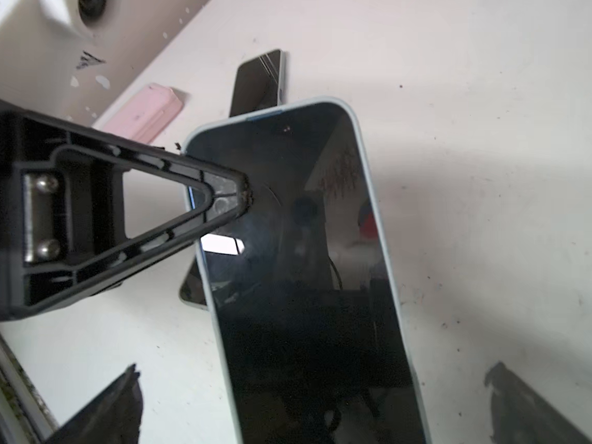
Q1. Is my end effector aligned on the phone @ column 306, row 285 inside 0.7 inches? Answer yes or no.
A1. yes

Q2. Tool tip moves 0.7 inches along its heading. Still short of the phone @ column 306, row 285 afterwards? Answer yes or no.
A2. yes

